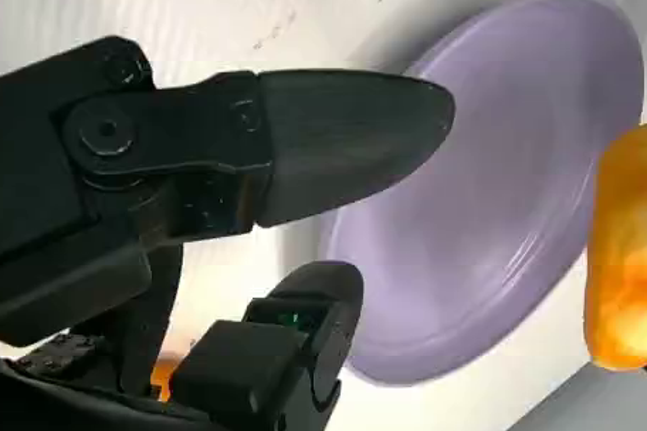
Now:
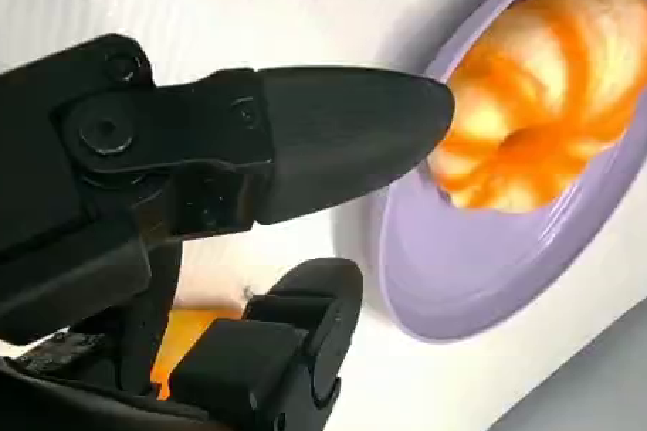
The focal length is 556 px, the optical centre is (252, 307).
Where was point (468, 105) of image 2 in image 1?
hidden
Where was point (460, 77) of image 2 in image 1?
hidden
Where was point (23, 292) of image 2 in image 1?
on the gripper
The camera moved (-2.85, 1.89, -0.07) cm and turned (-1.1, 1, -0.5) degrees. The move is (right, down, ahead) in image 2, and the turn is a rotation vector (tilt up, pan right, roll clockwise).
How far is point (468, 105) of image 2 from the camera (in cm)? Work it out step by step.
Same point in image 1: hidden, so can't triangulate
Depth ≈ 23.2 cm
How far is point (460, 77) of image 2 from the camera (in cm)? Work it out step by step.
Same point in image 1: hidden, so can't triangulate
Depth ≈ 22.7 cm
